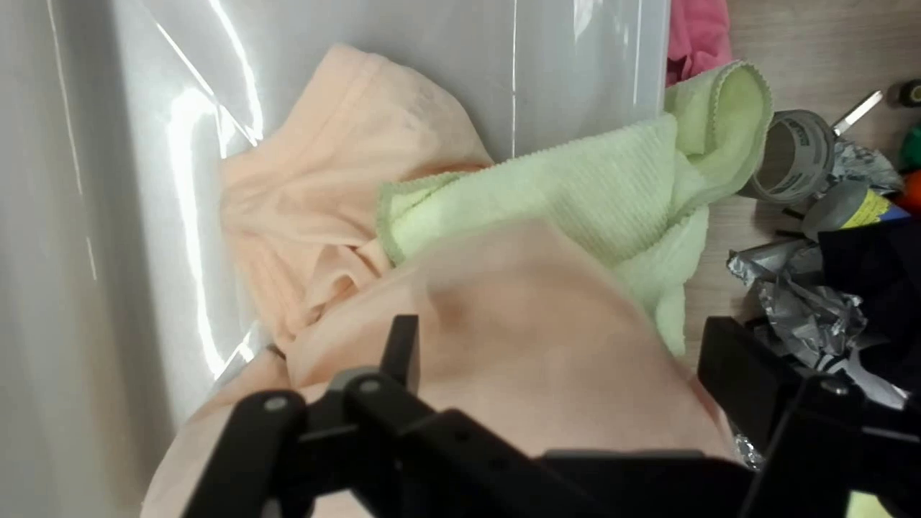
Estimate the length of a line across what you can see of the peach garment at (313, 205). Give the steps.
Physical span ≈ 12.8 cm
Opposite edges: (244, 277), (433, 83)
Span in the image = √((433 − 244)² + (277 − 83)²) = 271 px
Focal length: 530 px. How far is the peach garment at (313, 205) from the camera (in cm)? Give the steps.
Distance = focal length × physical span / span in the image = 530 × 12.8 / 271 = 25.0 cm
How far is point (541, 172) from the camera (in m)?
0.186
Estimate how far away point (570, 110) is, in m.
0.255
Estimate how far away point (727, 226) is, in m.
0.570
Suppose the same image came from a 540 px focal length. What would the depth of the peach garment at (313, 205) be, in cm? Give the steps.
Distance = focal length × physical span / span in the image = 540 × 12.8 / 271 = 25.5 cm
